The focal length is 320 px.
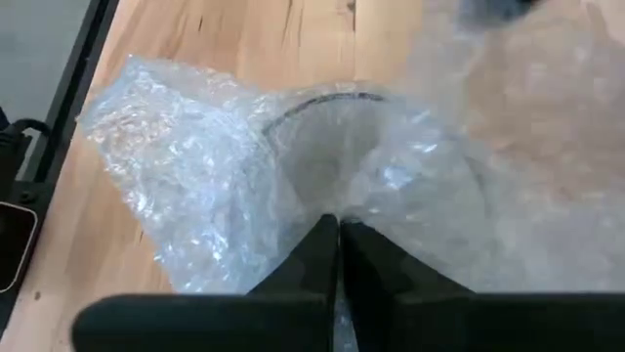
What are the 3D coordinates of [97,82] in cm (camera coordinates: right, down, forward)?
(-14.6, -6.4, 21.3)

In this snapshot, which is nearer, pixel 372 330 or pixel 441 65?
pixel 372 330

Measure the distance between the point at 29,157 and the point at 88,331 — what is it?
0.683ft

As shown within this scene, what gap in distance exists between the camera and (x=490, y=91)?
0.243 meters

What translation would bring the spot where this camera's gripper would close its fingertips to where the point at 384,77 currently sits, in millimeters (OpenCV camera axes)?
(43, -93, 130)

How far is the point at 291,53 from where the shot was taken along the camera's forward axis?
0.238m

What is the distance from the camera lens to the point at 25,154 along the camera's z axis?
0.183 metres

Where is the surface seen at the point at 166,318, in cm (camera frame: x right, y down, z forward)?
(-1.6, 1.5, 3.4)

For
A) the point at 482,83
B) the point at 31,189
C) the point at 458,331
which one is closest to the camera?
the point at 458,331

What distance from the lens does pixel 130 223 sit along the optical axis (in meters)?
0.187

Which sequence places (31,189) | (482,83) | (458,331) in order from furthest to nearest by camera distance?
(482,83) → (31,189) → (458,331)

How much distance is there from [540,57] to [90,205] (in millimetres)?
348

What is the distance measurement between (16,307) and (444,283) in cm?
21.6

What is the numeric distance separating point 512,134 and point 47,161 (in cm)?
31.0

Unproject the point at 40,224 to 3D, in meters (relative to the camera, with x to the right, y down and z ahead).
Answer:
(-0.153, 0.026, 0.177)

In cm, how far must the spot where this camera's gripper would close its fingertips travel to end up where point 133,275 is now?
13.6

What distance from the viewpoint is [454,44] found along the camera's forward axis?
256mm

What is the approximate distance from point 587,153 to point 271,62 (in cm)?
24.0

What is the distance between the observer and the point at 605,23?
10.92 inches

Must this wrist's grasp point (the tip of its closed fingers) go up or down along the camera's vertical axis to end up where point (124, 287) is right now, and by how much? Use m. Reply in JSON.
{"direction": "down", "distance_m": 0.043}

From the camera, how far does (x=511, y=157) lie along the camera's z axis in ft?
0.731

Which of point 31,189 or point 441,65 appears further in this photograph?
point 441,65

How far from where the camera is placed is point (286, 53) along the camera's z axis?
23.7 centimetres

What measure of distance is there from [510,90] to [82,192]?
12.09 inches

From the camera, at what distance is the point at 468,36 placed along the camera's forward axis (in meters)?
0.260

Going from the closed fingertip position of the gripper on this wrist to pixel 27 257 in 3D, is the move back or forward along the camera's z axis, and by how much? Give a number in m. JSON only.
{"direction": "forward", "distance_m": 0.061}

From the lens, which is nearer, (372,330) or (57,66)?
(372,330)
